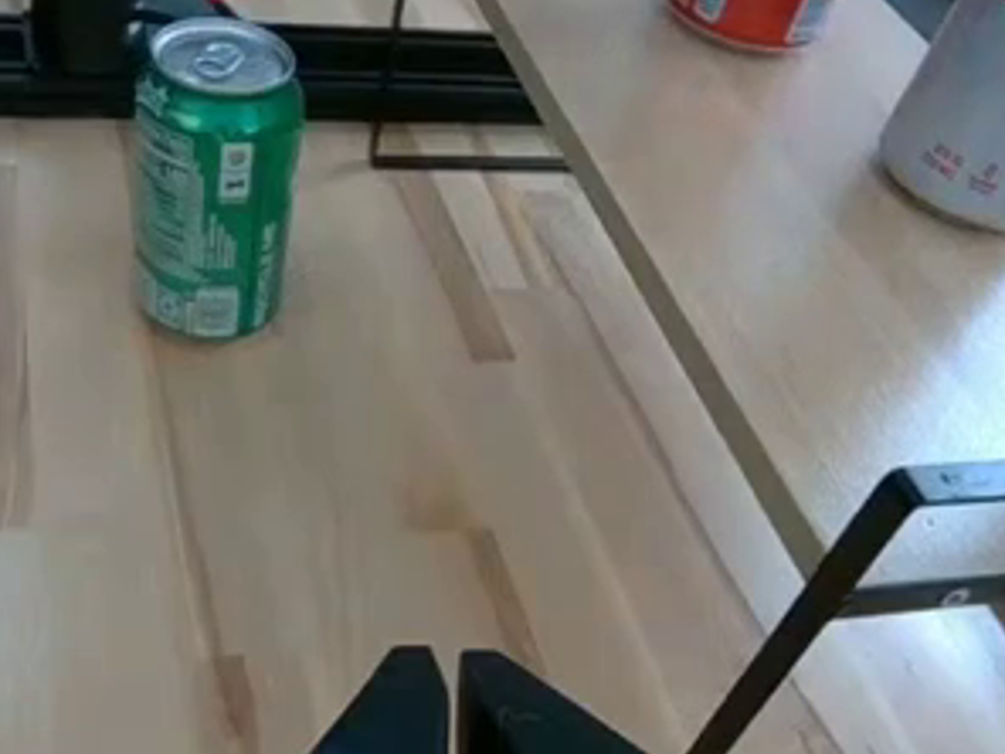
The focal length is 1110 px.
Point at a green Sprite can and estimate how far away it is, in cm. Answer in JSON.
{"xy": [218, 83], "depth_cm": 40.3}
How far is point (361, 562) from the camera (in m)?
0.426
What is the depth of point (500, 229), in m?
0.587
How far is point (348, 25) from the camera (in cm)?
70.2
